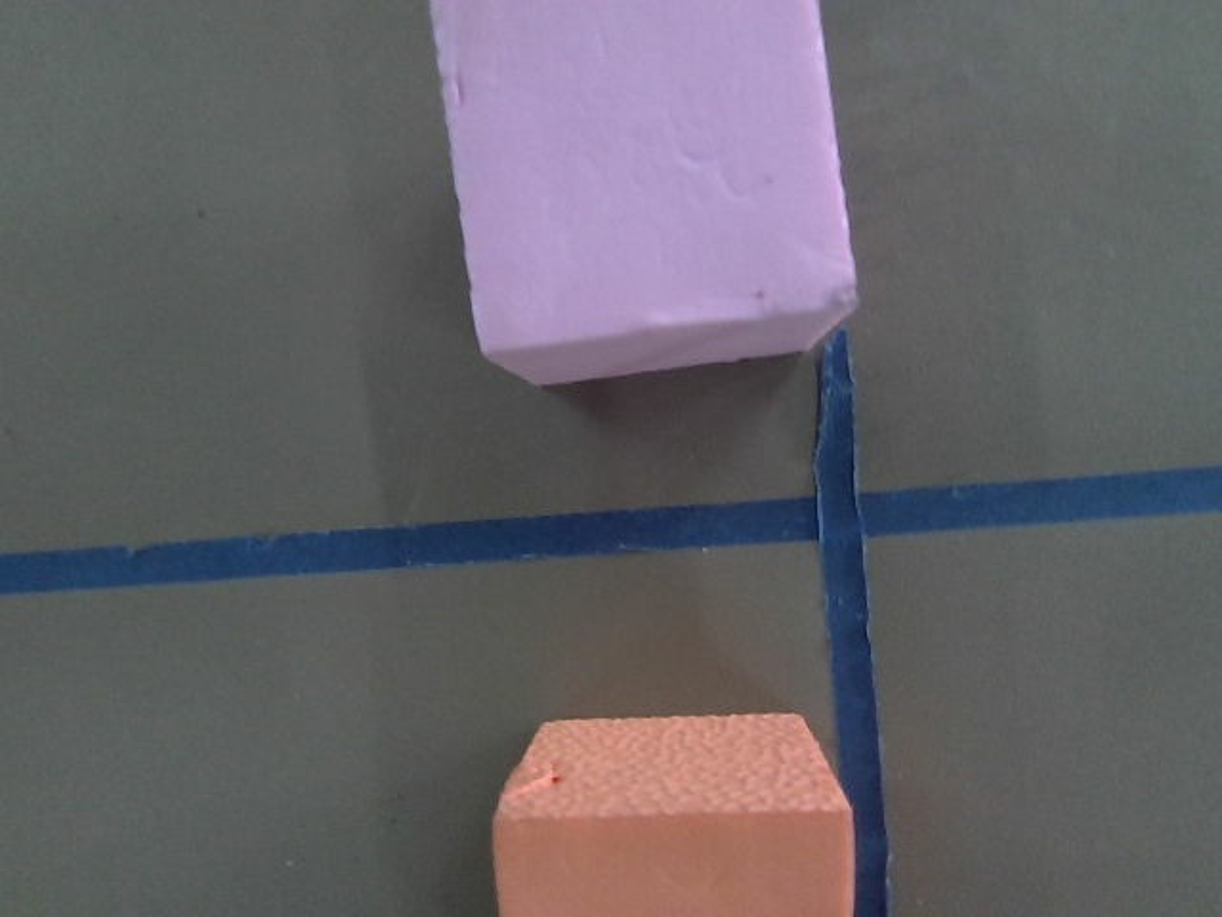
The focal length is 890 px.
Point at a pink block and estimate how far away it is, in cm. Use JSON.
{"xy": [640, 180], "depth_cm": 14.3}
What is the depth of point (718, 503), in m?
0.20
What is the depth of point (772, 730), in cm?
18.4
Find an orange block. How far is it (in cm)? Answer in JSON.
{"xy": [669, 824], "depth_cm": 13.8}
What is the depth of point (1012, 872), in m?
0.20
